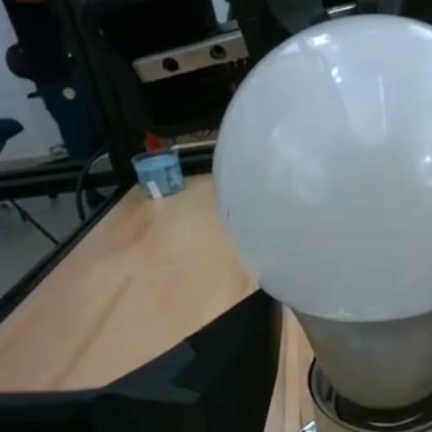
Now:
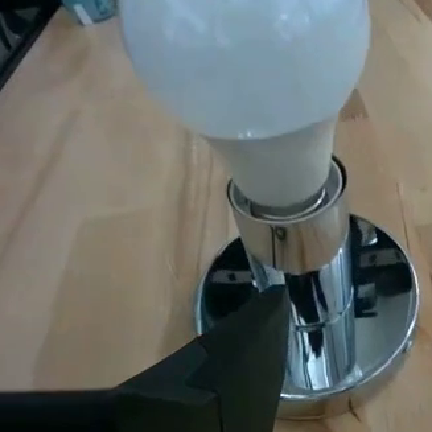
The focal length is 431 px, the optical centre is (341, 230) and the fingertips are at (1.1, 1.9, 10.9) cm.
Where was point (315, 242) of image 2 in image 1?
out of view
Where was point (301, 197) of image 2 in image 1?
[410, 398]
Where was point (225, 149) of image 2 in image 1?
[320, 330]
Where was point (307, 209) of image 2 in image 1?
[415, 415]
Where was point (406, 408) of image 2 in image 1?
out of view
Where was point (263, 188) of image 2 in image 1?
[363, 386]
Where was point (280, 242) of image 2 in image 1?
out of view
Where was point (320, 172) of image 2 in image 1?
out of view
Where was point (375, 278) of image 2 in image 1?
out of view
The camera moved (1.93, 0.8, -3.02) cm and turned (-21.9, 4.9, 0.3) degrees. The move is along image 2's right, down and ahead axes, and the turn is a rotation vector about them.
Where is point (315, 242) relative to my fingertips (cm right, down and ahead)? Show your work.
Match in image 1: out of view, so can't triangulate
Depth by eye ≈ 13.7 cm
Right of the camera = (x − centre x) × depth / focal length = (315 − 341) × 13.7 / 431 = -0.8 cm
Down from the camera = (y − centre y) × depth / focal length = (242 − 230) × 13.7 / 431 = 0.4 cm
From the fingertips = (right, down, depth) − fingertips = (-0.8, 0.4, 13.7) − (1.1, 1.9, 10.9) = (-1.9, -1.5, 2.8) cm
Would closing now pinch that exact spot? no
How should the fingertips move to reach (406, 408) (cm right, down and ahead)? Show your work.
Match in image 1: out of view, so can't triangulate
Depth by eye ≈ 16.6 cm
Right of the camera = (x − centre x) × depth / focal length = (406 − 341) × 16.6 / 431 = 2.5 cm
Down from the camera = (y − centre y) × depth / focal length = (408 − 230) × 16.6 / 431 = 6.9 cm
From the fingertips = (right, down, depth) − fingertips = (2.5, 6.9, 16.6) − (1.1, 1.9, 10.9) = (1.4, 5.0, 5.7) cm
Would closing now pinch that exact spot? no
